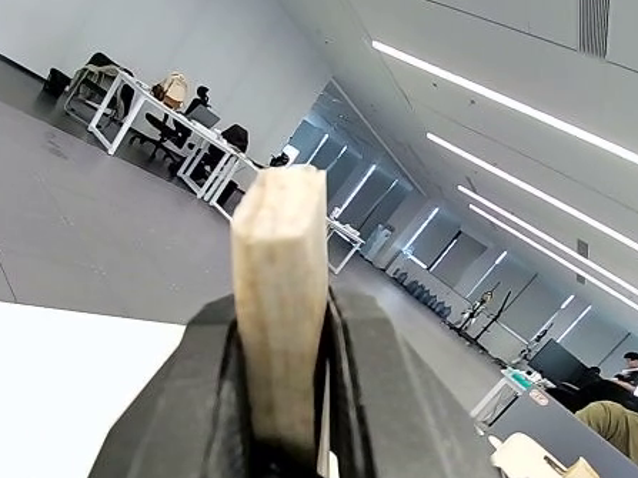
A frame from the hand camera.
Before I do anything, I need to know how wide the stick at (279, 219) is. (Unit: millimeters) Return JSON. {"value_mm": 14}
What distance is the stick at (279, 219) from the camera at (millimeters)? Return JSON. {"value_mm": 68}
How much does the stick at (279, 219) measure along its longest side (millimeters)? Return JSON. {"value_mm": 52}
